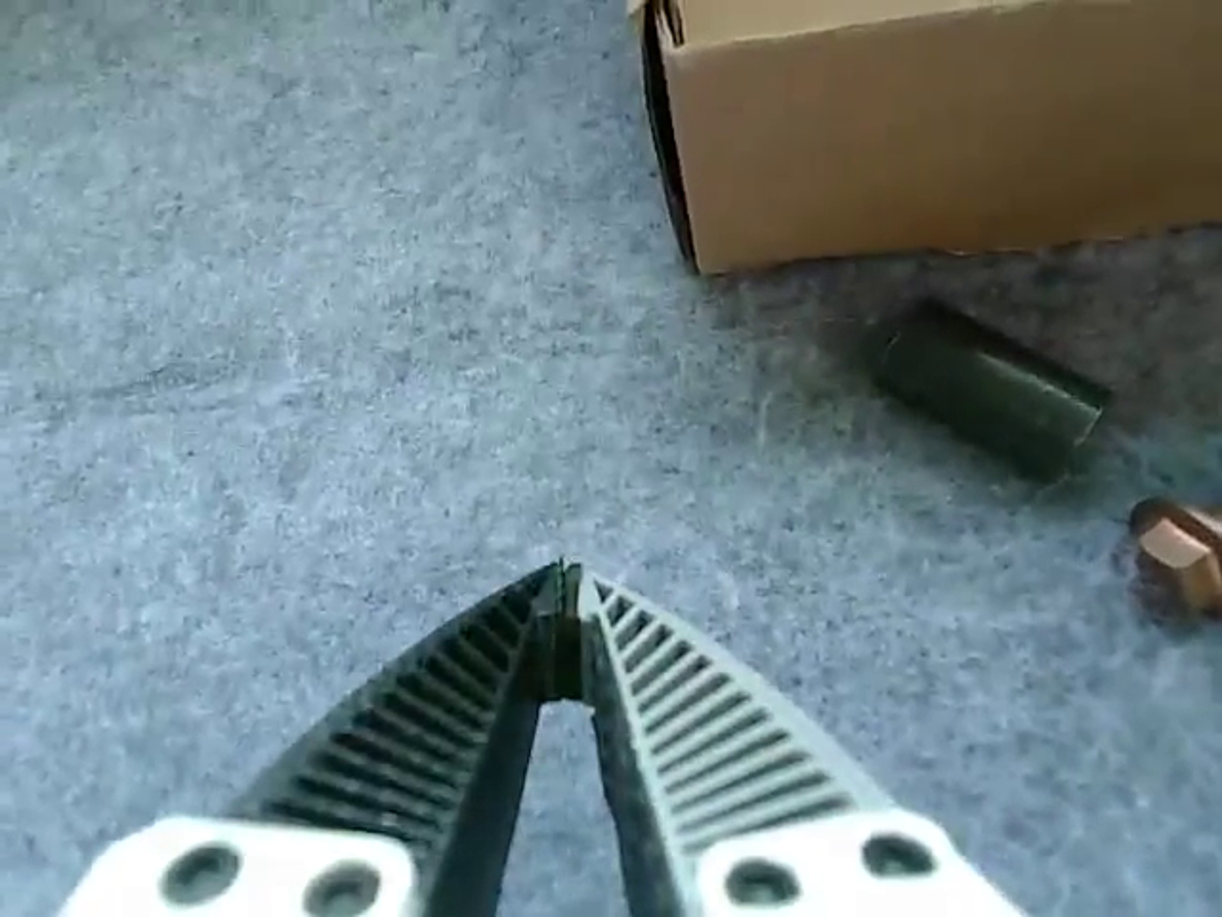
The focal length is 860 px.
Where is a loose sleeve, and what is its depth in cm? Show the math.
Pixel: (991, 390)
Opposite edges: (872, 329), (1082, 441)
Span in pixels = sqrt((1082 - 872)^2 + (441 - 329)^2) = 238 px
True span: about 4.2 cm
Distance from the camera = focal length * true span / span in pixels = 860 * 4.2 / 238 = 15.2 cm
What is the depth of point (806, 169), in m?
0.138
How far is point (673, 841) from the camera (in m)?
0.078
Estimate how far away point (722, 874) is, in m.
0.072
